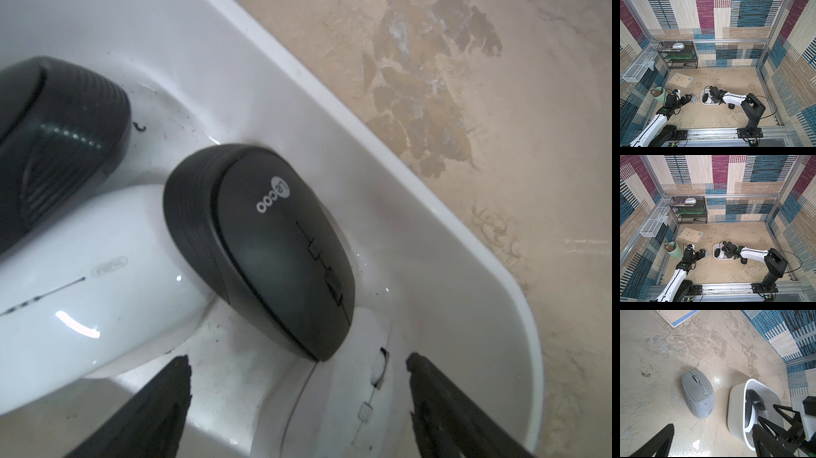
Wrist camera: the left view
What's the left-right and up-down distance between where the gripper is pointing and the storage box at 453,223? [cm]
5.5 right; 4.7 up
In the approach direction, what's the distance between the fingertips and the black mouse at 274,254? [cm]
2.1
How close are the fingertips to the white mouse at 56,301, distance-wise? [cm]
8.9
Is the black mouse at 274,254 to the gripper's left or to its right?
left
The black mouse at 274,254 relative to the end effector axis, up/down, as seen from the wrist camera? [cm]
3.5 up
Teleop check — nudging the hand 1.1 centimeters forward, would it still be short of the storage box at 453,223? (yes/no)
yes
